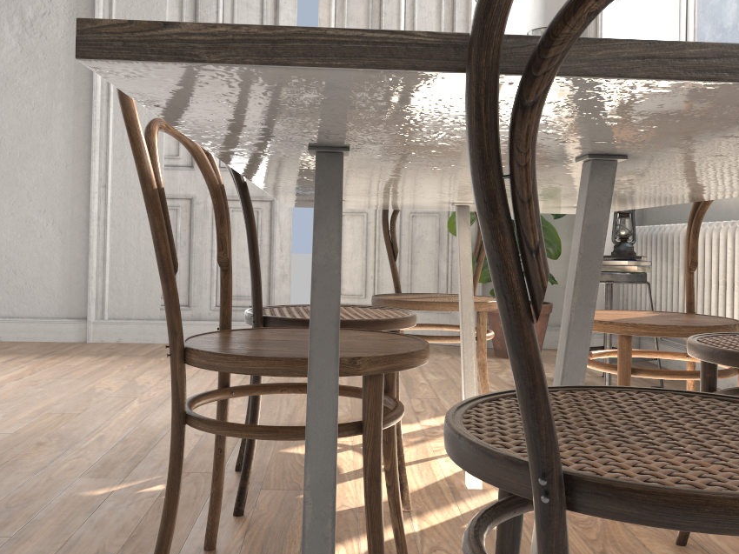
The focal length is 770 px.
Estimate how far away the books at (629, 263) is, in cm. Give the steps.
Opposite edges: (602, 262), (651, 263)
Physical size ≈ 22.9 cm
Size in the image = √((651 - 602)² + (263 - 262)²) = 49 px
Depth = focal length × physical size / size in the image = 770 × 22.9 / 49 = 359.9 cm
